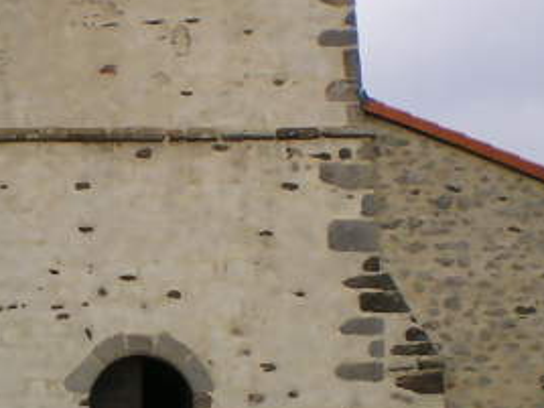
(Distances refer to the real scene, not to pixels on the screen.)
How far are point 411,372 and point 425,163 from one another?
217 centimetres

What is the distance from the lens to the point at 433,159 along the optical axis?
12953 millimetres

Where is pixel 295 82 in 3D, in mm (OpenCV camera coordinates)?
(232, -1228, 12678)

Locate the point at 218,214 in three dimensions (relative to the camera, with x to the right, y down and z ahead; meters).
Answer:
(-0.53, 0.10, 12.26)

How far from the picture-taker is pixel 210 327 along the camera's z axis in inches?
472

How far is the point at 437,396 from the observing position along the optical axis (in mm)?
12114

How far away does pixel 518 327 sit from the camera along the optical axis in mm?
12703

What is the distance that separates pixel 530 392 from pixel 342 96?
3.41m

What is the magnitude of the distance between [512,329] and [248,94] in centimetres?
347

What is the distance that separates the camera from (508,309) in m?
12.7

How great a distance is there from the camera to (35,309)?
38.8 ft

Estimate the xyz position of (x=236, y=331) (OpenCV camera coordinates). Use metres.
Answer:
(-0.34, 1.21, 12.00)

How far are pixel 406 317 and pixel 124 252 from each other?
9.08ft

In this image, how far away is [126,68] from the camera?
41.0 feet

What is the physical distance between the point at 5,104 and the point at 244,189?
2.54 metres

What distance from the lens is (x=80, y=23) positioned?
1255 centimetres

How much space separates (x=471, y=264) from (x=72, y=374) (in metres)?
4.11

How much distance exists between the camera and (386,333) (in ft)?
40.0
